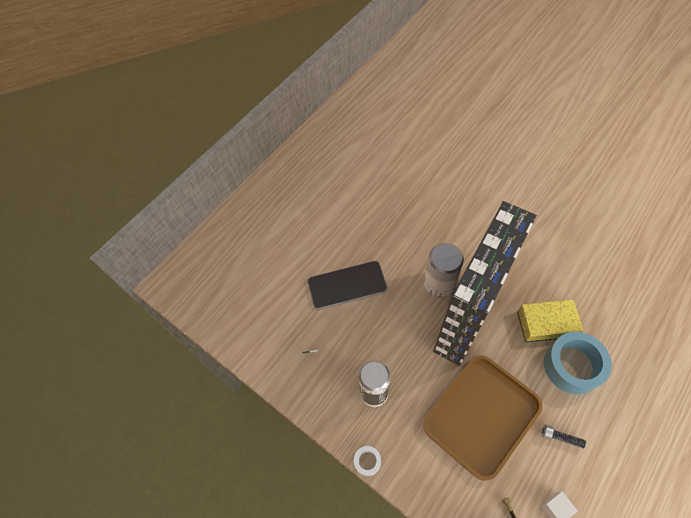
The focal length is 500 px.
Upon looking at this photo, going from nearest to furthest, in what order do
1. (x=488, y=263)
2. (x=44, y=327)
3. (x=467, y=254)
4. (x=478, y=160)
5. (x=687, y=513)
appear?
(x=488, y=263), (x=687, y=513), (x=467, y=254), (x=478, y=160), (x=44, y=327)

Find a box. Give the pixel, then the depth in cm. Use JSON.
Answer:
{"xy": [482, 281], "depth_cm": 75.5}

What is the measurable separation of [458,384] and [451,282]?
196mm

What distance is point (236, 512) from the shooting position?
5.648ft

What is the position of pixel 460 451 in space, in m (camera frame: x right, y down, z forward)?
(0.208, 0.348, 0.904)

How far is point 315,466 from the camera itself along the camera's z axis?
5.830 feet

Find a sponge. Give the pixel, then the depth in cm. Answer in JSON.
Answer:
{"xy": [548, 319], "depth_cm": 97.5}

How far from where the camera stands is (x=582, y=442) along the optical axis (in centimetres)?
88.6

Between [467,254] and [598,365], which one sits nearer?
[598,365]

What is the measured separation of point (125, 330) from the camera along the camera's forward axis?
2.058 m

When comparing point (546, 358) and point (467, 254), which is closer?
point (546, 358)

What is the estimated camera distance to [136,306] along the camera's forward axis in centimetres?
210.6

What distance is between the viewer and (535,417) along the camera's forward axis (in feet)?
2.991

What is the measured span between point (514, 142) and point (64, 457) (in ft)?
6.114

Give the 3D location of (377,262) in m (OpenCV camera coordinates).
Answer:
(0.068, 0.007, 1.087)

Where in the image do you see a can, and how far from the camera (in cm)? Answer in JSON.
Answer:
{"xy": [443, 269], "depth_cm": 94.4}

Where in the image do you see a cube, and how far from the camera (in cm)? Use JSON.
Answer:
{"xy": [559, 506], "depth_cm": 82.7}

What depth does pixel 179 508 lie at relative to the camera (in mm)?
1737

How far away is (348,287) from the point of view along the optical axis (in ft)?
3.483

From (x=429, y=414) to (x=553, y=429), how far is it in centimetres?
21.8

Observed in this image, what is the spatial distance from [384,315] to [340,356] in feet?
0.407
